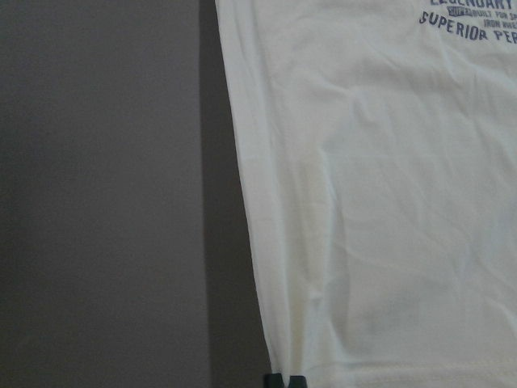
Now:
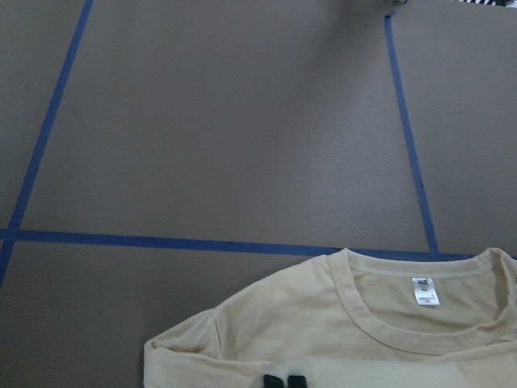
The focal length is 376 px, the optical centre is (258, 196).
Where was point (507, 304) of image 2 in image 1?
out of view
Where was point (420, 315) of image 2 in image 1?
out of view
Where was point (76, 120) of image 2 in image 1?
out of view
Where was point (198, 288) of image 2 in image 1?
out of view
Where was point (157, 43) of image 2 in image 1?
out of view
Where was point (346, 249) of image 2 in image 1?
out of view
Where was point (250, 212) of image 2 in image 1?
out of view
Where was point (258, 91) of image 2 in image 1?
out of view
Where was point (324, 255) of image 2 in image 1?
out of view
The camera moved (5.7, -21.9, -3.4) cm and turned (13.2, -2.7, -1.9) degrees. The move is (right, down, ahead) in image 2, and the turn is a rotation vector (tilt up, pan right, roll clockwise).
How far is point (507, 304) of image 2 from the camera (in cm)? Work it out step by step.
In image 1: out of view, so can't triangulate
Depth by eye ~ 35.2 cm
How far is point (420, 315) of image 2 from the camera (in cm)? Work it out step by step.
In image 1: out of view, so can't triangulate
Depth by eye ~ 34.1 cm
